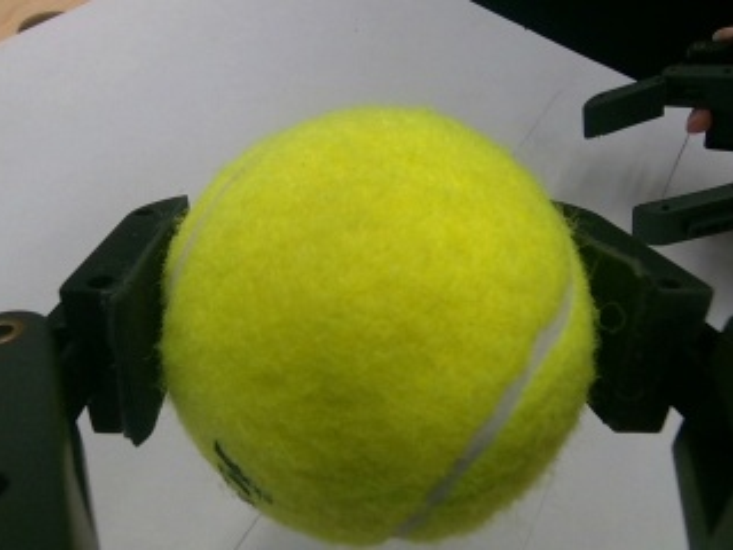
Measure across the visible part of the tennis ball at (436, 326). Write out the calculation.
Real size ≈ 5.2 cm
Opposite edges: (166, 326), (592, 326)
Size in the image = 592 - 166 = 426 px
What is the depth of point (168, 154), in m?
0.278
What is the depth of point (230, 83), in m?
0.319
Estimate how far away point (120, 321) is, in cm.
7.4
